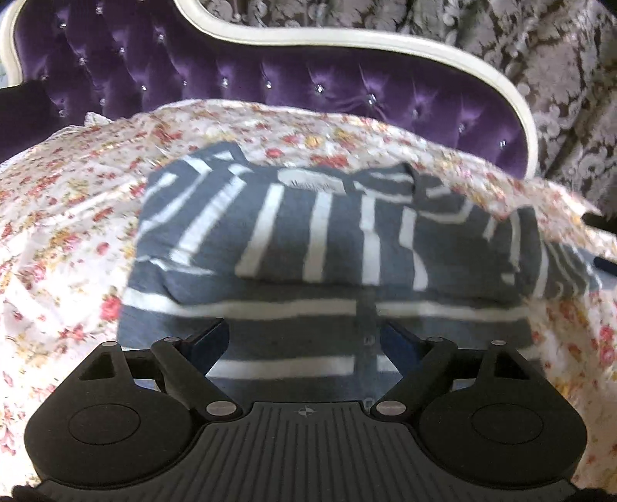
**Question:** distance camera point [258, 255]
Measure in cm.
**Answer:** roughly 19.1 cm

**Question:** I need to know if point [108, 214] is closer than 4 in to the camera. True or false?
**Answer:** false

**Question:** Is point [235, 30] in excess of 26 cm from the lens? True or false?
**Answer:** true

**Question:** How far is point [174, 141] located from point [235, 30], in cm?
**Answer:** roughly 29.6 cm

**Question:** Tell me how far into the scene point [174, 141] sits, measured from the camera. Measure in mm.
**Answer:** roughly 347 mm

